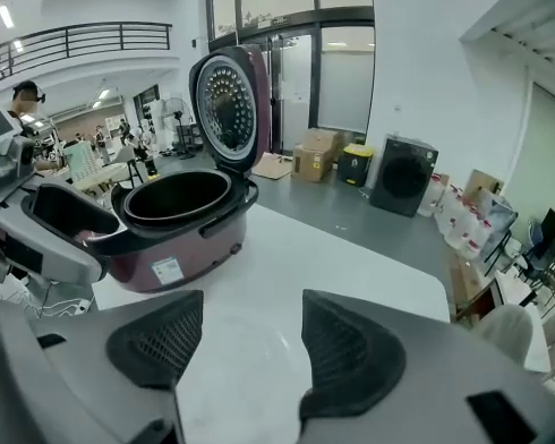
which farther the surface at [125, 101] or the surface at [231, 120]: The surface at [125, 101].
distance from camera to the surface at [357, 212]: 2.0 meters.
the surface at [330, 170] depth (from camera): 2.9 meters.
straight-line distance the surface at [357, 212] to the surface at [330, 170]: 1.2 meters.
